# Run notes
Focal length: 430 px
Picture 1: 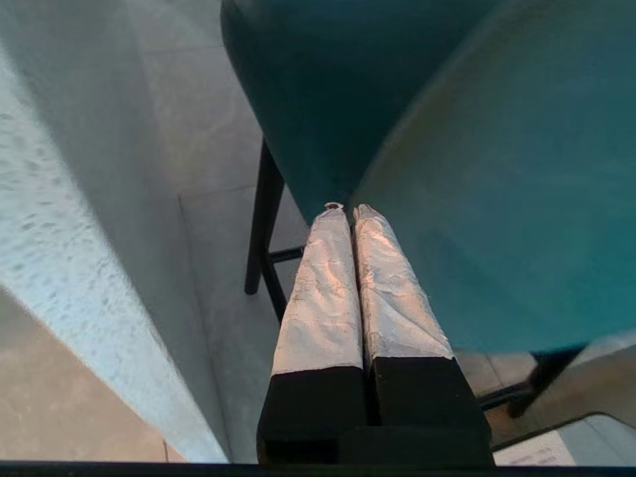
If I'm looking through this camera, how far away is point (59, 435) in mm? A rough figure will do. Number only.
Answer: 685
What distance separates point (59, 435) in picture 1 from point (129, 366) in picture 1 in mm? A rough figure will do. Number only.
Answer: 604
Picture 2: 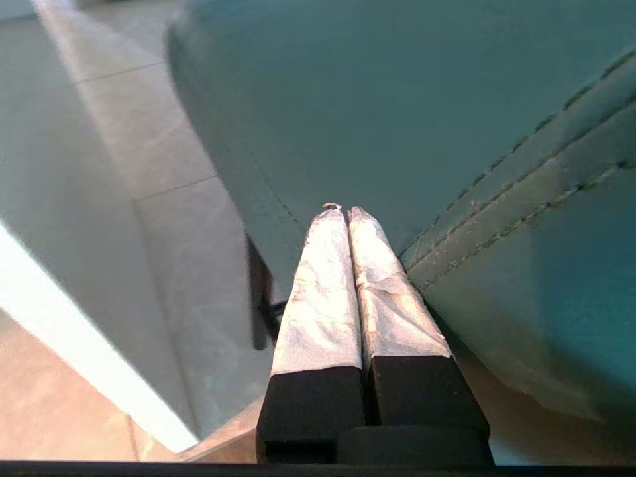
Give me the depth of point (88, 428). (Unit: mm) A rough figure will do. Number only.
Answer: 706
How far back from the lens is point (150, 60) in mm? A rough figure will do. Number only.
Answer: 1448
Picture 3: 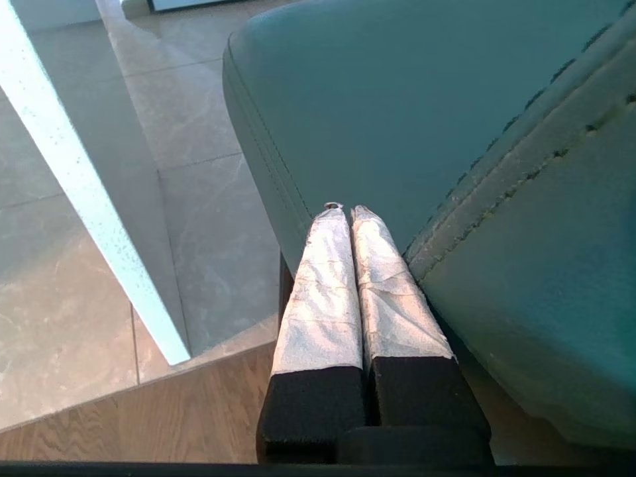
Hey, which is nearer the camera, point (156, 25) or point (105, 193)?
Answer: point (105, 193)
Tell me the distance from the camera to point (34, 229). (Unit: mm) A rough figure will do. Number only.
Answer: 1041
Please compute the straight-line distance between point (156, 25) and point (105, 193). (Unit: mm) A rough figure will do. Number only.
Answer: 1703
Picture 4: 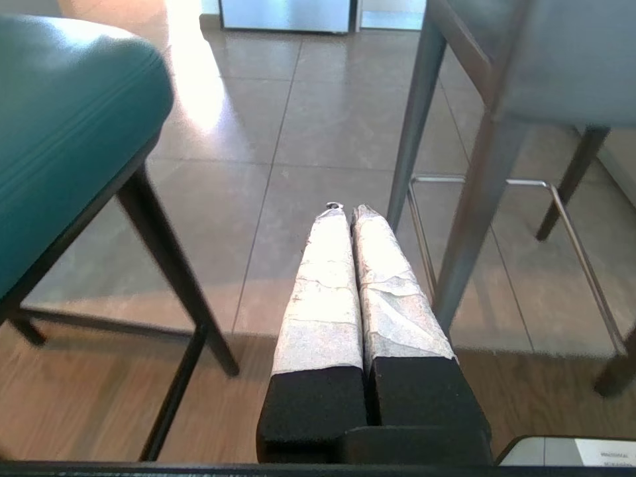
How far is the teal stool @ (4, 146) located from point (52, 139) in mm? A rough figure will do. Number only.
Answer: 29
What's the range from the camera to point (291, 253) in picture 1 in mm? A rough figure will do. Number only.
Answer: 804
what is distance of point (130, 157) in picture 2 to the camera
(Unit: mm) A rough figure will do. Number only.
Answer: 1145
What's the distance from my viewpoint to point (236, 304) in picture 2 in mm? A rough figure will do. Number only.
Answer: 861
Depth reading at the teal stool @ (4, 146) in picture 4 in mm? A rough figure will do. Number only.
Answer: 244
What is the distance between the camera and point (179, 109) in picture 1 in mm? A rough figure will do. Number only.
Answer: 1193
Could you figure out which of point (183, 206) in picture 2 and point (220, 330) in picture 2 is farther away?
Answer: point (183, 206) in picture 2
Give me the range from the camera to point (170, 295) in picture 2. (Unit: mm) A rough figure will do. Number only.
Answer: 872
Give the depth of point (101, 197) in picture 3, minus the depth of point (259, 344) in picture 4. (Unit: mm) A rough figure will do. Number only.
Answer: -363
